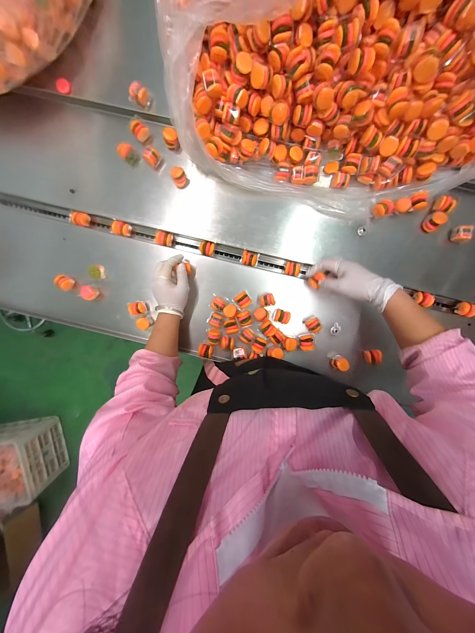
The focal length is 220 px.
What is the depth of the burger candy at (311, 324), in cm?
51.4
